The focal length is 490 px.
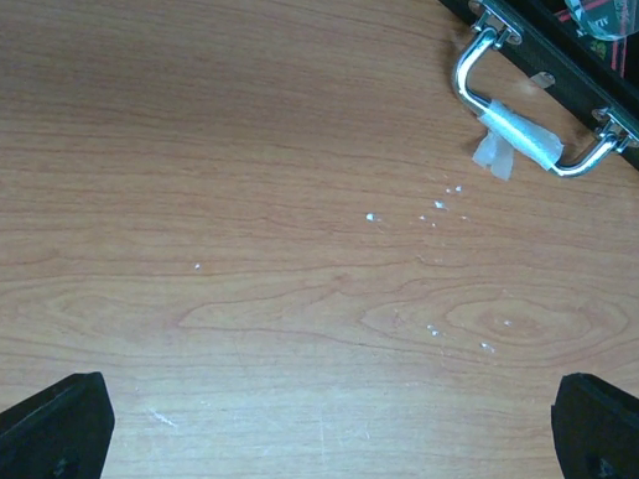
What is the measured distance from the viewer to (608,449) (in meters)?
0.077

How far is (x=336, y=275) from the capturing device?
0.261m

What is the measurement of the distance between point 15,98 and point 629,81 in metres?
0.333

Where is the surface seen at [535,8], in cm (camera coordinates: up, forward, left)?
(11.7, 23.9, -10.9)

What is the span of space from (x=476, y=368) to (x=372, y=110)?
160mm

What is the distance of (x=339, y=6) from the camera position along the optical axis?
0.841 ft

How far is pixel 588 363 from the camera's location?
30.0cm

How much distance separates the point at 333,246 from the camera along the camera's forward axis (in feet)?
0.854

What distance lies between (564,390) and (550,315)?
223 mm

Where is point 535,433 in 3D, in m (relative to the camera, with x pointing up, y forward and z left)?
(-0.119, 0.293, -0.132)

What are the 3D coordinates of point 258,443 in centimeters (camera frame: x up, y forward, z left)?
(-10.7, 25.5, 3.2)

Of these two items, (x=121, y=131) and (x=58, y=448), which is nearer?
(x=58, y=448)

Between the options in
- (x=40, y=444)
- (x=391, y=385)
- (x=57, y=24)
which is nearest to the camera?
(x=40, y=444)

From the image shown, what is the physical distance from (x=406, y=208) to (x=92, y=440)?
207mm

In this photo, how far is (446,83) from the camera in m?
0.272

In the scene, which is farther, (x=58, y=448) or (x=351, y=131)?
(x=351, y=131)

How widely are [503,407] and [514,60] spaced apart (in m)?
0.205

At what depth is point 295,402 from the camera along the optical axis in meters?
0.259

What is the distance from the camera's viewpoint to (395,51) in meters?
0.264

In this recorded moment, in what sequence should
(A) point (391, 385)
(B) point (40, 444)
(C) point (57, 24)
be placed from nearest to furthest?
(B) point (40, 444)
(C) point (57, 24)
(A) point (391, 385)

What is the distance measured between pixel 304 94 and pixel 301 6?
1.82 inches

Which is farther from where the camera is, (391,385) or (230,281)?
(391,385)

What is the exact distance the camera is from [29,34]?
8.82 inches
